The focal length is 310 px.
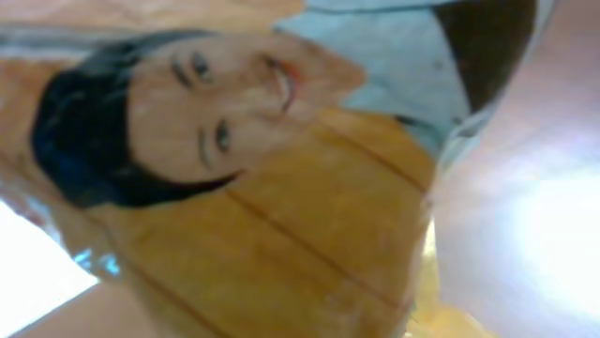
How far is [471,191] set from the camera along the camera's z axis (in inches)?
10.09

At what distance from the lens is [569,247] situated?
0.755 ft

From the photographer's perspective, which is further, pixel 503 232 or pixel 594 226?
pixel 503 232

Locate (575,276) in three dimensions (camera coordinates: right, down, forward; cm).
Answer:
(21.7, 8.5, 23.5)

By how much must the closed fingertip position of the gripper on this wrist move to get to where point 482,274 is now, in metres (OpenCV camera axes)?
(0.171, 0.064, 0.183)

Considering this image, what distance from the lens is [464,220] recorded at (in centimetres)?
26.9

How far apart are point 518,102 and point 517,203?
8.1 centimetres

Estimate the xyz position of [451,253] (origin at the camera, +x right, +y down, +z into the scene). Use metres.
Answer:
(0.147, 0.082, 0.288)

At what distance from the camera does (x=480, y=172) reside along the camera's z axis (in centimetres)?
24.7

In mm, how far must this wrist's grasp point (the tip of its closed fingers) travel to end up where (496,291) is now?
269

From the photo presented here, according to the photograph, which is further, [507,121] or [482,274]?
[482,274]

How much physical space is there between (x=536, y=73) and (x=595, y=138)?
57 mm

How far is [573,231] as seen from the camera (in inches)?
8.86

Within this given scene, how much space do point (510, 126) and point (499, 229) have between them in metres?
0.090

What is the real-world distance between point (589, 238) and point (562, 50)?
13.8cm

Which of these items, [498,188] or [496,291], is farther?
[496,291]

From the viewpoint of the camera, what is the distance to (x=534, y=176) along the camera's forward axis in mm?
227

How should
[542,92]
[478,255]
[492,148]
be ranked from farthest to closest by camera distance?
1. [478,255]
2. [492,148]
3. [542,92]

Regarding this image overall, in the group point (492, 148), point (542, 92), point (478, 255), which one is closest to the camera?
point (542, 92)

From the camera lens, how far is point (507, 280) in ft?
0.873

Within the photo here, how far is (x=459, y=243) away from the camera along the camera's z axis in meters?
0.279

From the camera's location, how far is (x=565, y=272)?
238 mm

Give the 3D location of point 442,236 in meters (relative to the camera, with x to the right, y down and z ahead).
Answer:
(0.138, 0.065, 0.286)

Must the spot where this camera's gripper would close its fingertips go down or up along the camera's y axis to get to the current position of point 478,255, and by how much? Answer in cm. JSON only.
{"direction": "down", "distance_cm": 4.5}

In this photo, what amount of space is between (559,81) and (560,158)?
0.054 meters

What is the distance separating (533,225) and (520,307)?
0.085 m
